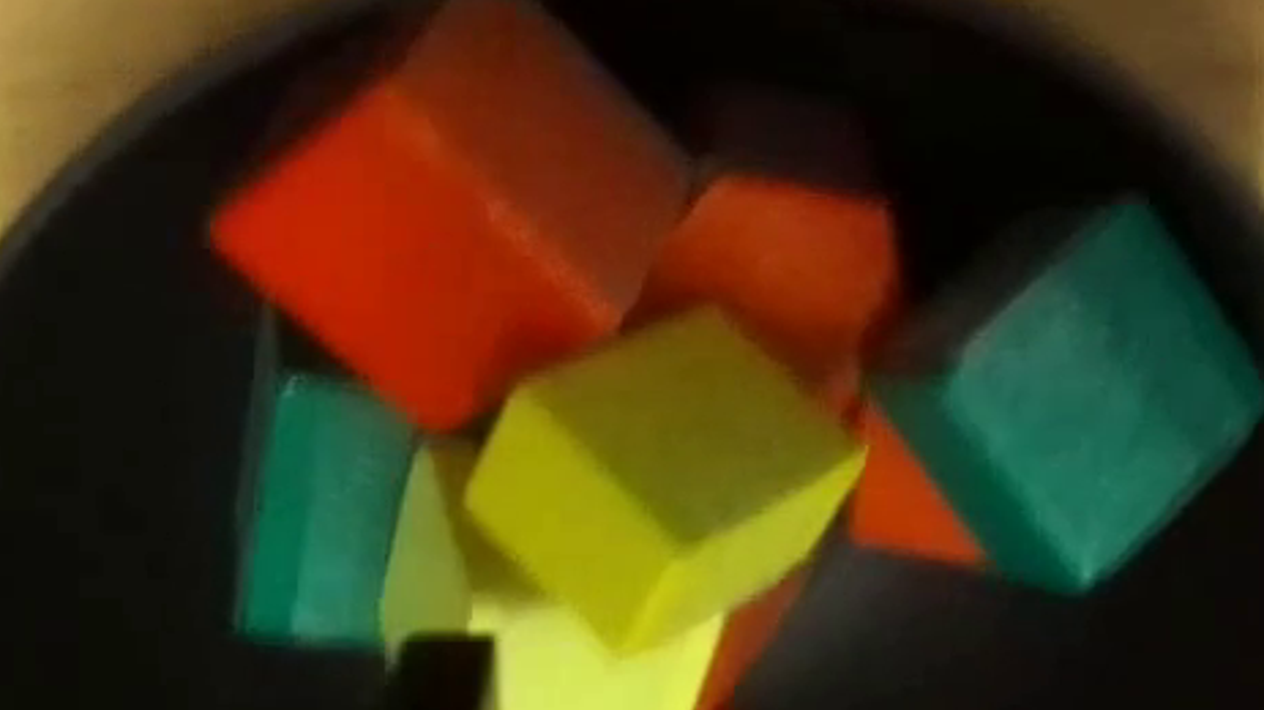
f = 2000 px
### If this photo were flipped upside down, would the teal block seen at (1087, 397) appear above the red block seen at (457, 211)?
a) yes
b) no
a

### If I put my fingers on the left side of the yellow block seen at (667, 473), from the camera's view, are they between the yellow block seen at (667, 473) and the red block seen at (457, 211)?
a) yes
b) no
a

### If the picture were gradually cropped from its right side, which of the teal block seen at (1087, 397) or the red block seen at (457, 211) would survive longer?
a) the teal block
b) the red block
b

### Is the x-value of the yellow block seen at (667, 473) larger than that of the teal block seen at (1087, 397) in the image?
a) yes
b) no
b

